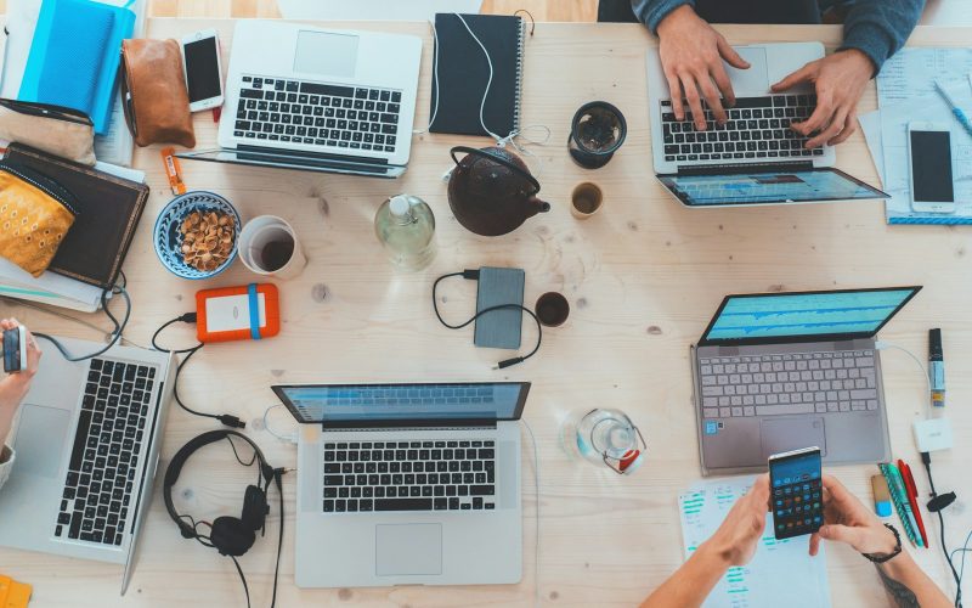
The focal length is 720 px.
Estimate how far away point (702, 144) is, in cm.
121.7
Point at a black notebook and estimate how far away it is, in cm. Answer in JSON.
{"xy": [475, 74], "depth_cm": 124.3}
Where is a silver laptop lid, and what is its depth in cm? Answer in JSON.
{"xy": [405, 404], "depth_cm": 107.6}
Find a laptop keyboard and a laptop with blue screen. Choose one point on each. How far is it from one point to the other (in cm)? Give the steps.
Laptop keyboard: pixel (106, 454), depth ≈ 111.0 cm
Laptop with blue screen: pixel (408, 484), depth ≈ 113.5 cm
Gap across the image ≈ 46.9 cm
Depth gap = 113.5 - 111.0 = 2.5 cm
Straight-line distance = √(gap across the image² + depth gap²) = √(46.9² + 2.5²) = 47.0 cm
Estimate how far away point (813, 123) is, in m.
1.178
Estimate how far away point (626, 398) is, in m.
1.186
